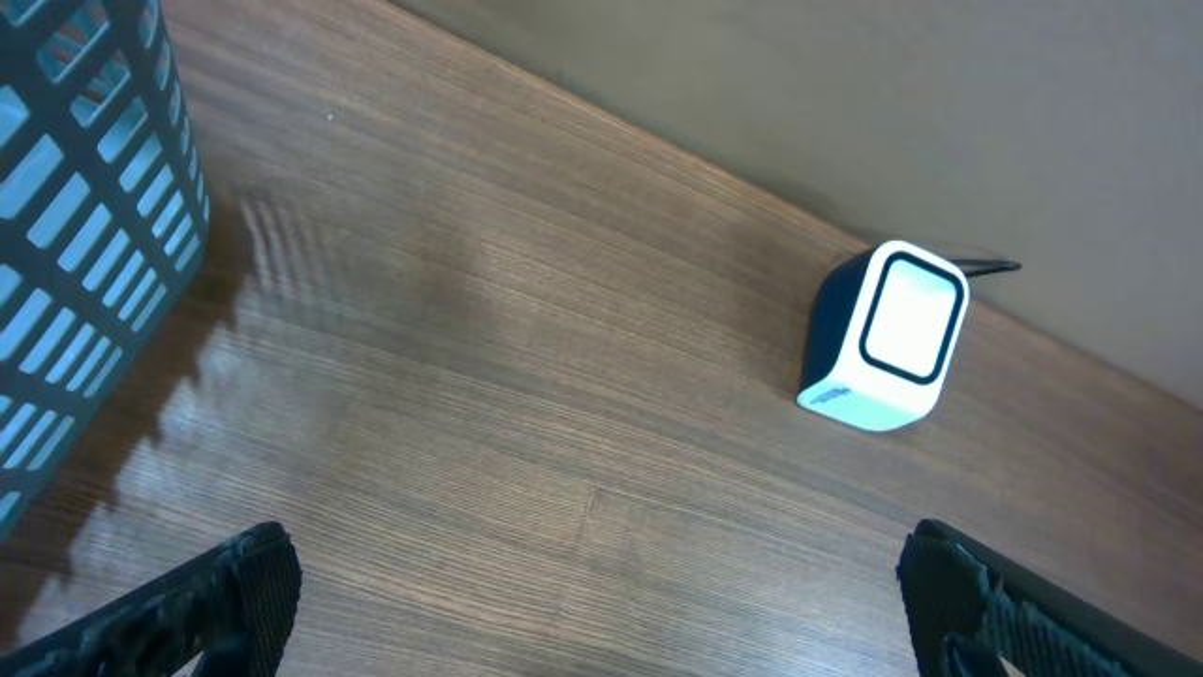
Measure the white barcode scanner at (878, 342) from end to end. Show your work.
Actual size: about 14.1 cm
Edge pixels: (851, 425), (911, 245)
Size in the image = sqrt((911 - 851)^2 + (425 - 245)^2) = 190 px
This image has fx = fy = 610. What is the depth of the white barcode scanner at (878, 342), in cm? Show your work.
Depth = focal length * actual size / size in the image = 610 * 14.1 / 190 = 45.3 cm
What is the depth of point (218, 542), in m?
0.328
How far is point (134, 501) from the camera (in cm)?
32.1
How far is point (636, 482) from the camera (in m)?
0.413
